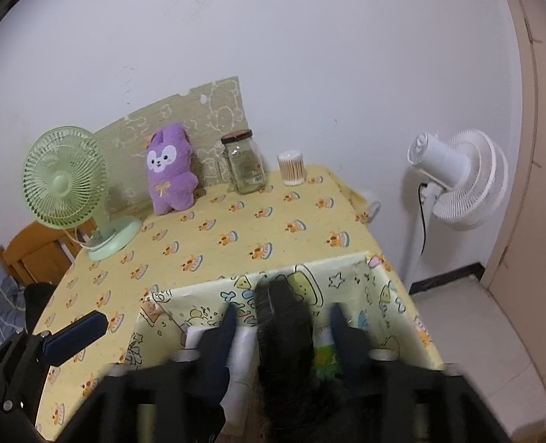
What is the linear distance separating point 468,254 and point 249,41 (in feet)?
4.131

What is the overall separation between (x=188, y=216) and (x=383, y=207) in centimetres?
58.9

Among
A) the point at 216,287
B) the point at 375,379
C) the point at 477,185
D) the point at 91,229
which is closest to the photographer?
the point at 375,379

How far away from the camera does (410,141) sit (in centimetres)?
62.0

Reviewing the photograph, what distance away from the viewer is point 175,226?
0.504 metres

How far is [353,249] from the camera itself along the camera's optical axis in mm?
328

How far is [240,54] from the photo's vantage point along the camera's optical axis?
492 mm

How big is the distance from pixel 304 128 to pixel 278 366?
58.6 centimetres

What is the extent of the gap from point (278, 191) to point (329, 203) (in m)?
0.138

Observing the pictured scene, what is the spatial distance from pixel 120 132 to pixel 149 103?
0.398ft

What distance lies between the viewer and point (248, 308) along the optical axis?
0.188 meters

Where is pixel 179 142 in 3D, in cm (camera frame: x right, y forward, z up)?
(-22.8, 54.1, 19.7)

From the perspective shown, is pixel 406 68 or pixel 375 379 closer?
pixel 375 379

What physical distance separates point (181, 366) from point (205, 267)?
301 millimetres

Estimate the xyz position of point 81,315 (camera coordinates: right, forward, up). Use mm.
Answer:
(-357, 316, -158)

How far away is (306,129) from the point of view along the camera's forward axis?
1.984 feet

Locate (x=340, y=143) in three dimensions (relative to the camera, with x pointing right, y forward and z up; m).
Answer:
(0.181, 0.626, 0.218)

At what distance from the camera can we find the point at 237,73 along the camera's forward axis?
51.9cm

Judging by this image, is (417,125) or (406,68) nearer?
(406,68)

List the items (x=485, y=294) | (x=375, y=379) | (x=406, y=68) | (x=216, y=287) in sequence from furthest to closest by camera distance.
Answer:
(x=485, y=294)
(x=406, y=68)
(x=216, y=287)
(x=375, y=379)

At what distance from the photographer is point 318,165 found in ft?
2.077

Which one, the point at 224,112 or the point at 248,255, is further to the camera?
the point at 224,112

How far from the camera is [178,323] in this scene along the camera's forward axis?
0.641ft
